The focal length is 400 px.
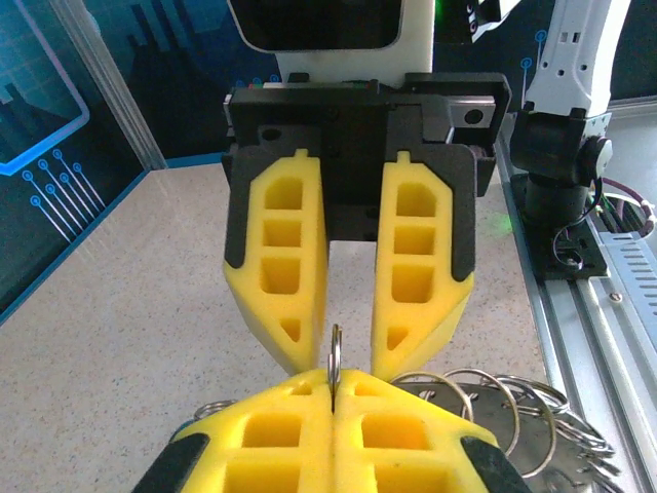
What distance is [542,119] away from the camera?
1.296 feet

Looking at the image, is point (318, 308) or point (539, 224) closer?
point (318, 308)

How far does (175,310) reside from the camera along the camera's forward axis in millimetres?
517

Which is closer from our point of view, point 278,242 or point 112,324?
point 278,242

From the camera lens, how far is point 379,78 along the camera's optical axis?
0.140 metres

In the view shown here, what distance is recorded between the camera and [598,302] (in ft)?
1.285

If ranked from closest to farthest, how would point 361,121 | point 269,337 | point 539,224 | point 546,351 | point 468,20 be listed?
1. point 269,337
2. point 361,121
3. point 468,20
4. point 546,351
5. point 539,224

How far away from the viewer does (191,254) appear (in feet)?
1.991

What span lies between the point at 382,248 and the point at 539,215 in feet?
1.401

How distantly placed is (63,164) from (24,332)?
32.7 cm

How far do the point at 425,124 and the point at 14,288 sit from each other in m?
0.751

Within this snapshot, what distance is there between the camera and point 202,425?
0.066m

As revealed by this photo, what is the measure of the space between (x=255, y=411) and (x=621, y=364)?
387 mm

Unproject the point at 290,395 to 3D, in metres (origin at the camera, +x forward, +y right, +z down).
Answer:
(0.077, -0.007, 0.029)

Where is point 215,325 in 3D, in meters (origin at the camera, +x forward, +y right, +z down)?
(0.482, -0.137, 0.096)

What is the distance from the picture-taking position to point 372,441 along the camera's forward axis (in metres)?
0.071

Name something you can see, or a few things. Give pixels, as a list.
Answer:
- thin silver keyring (334, 354)

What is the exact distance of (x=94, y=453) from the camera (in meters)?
0.385
